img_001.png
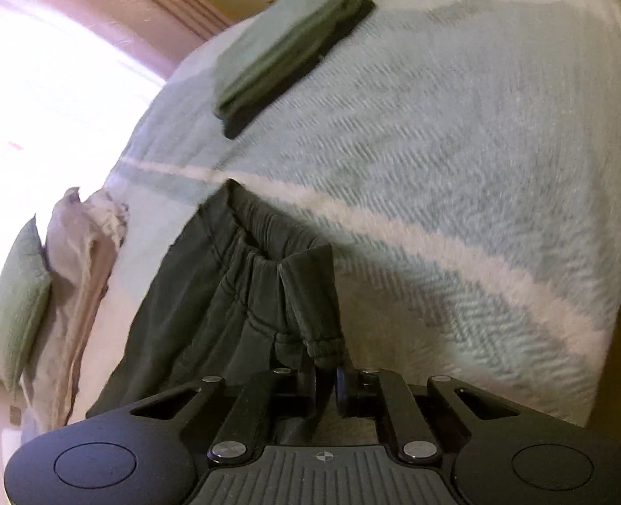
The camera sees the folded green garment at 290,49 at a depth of 40.7 cm.
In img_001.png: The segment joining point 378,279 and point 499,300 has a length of 9.1 cm.
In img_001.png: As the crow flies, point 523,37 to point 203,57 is 93.4 cm.
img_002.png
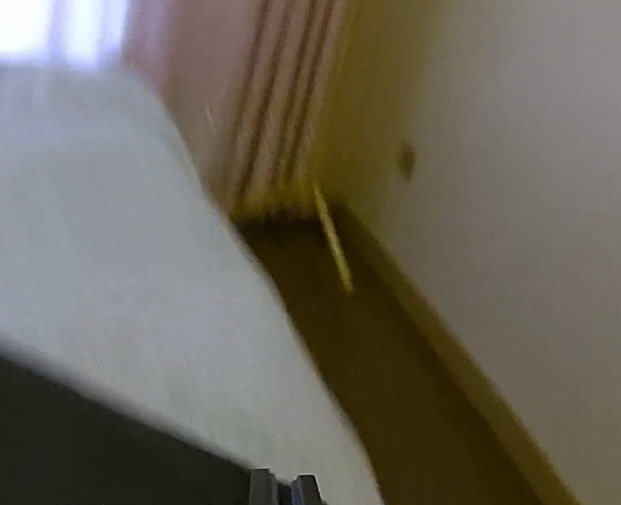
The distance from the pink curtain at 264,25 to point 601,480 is 121.0 cm.
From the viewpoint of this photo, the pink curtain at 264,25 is 141.0 cm away.
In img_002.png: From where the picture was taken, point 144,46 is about 137.7 cm away.
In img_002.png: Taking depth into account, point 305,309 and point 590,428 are 72.3 cm apart.
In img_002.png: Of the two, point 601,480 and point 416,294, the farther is point 416,294.
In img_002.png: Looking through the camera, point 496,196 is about 121.8 cm away.
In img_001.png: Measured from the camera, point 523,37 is 20.8 cm away.
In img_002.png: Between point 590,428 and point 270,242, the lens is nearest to point 590,428.
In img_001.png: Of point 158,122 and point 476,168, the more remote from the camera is point 158,122.
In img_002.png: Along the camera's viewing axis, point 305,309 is 145.2 cm out.
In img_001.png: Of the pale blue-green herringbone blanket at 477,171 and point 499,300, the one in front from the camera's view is point 499,300.
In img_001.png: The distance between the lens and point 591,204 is 15.0 cm.
